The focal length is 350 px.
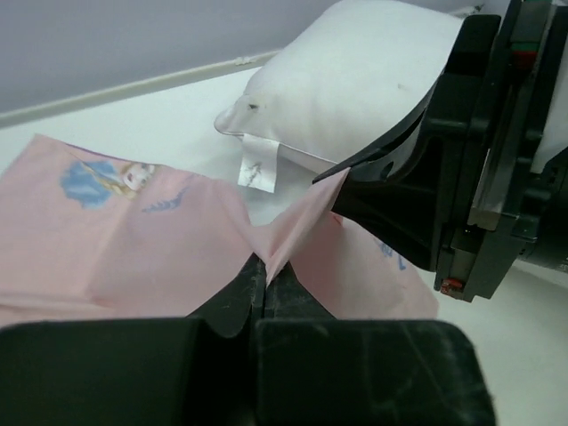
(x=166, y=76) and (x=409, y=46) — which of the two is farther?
(x=166, y=76)

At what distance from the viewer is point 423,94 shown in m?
0.36

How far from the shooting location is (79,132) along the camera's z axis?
1.736 feet

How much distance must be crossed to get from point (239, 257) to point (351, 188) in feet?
0.94

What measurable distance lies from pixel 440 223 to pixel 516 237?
3.4cm

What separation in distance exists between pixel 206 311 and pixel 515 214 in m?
0.08

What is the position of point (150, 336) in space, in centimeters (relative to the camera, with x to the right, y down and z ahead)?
(-1.3, 1.2, 3.4)

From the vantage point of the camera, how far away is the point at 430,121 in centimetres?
9.5

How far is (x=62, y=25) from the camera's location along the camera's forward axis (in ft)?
1.55

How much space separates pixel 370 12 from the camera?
45.0cm

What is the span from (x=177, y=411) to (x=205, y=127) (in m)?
0.55

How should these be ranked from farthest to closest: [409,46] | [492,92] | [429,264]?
1. [409,46]
2. [429,264]
3. [492,92]

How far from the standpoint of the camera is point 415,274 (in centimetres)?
42.6

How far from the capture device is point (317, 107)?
15.46 inches

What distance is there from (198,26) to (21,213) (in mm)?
375

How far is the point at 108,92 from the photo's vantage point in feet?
1.88

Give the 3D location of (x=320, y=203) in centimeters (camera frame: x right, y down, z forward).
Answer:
(1.5, -0.4, 14.7)

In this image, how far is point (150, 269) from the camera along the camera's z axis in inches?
16.72

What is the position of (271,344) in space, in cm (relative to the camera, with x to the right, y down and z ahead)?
(-0.1, 1.3, 3.4)

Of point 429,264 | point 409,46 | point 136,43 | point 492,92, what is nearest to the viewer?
point 492,92

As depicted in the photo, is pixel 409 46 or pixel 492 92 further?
pixel 409 46

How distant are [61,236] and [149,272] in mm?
132
